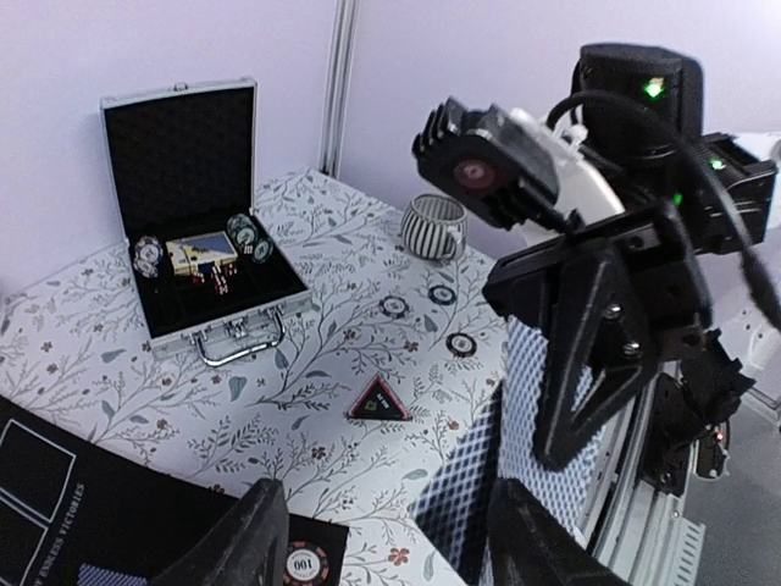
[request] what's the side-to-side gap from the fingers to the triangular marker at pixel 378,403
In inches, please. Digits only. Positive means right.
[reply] -0.4
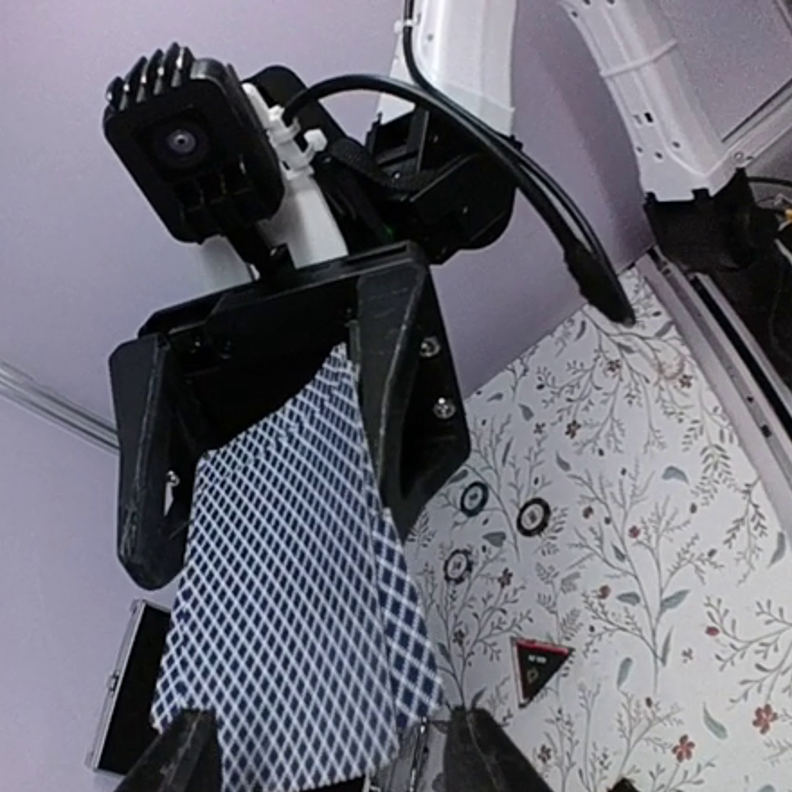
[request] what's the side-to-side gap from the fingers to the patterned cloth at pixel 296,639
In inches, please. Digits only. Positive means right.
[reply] -0.3
